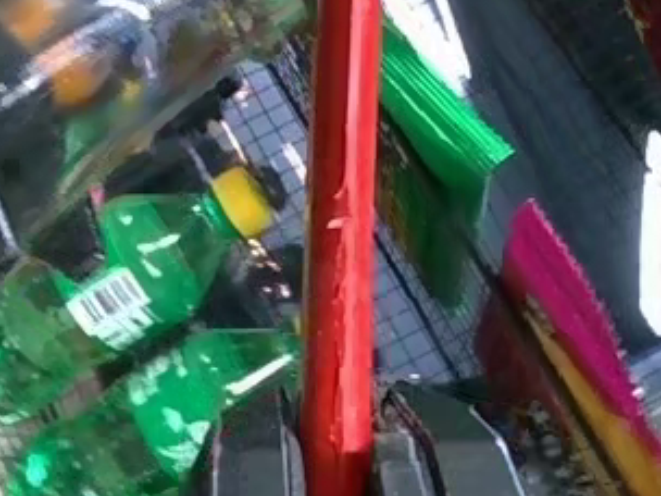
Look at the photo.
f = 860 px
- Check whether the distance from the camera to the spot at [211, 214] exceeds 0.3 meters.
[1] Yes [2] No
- 1
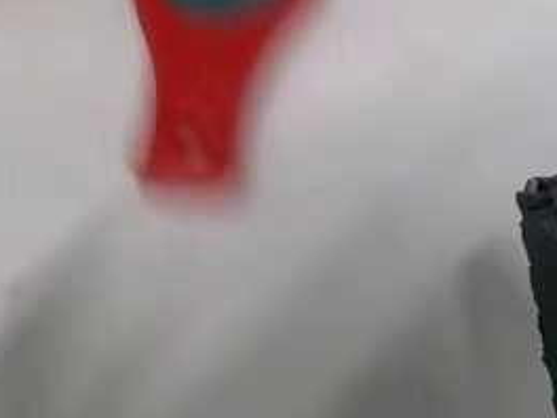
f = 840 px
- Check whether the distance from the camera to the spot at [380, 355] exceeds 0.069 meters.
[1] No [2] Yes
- 2
